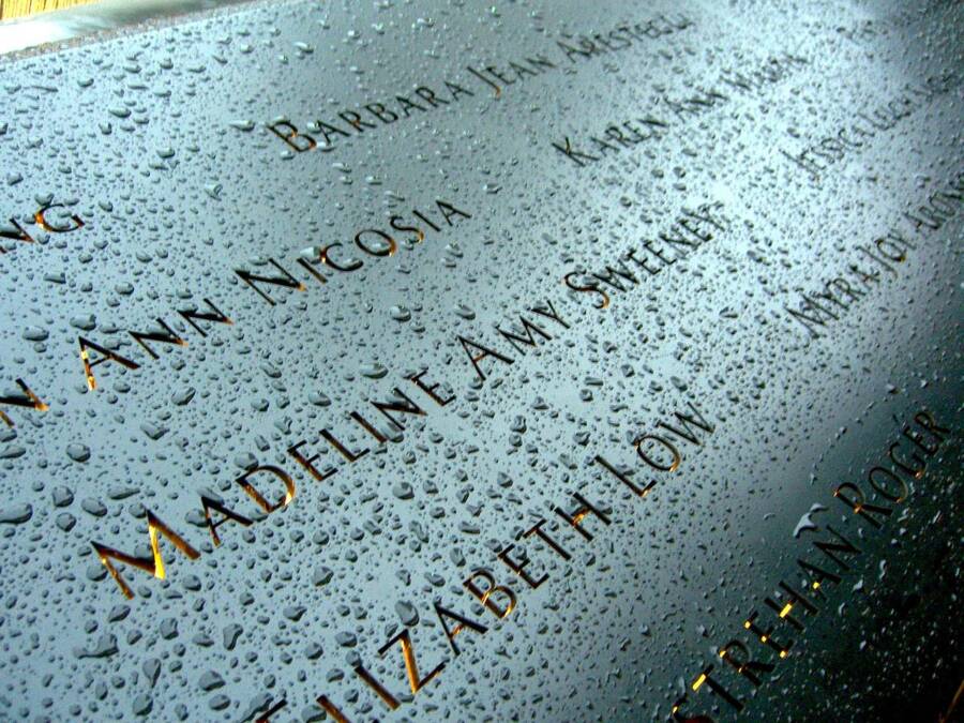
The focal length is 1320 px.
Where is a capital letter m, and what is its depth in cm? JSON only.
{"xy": [144, 561], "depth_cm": 59.8}
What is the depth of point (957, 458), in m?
0.775
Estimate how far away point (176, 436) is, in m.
0.646
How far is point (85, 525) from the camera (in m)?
0.603
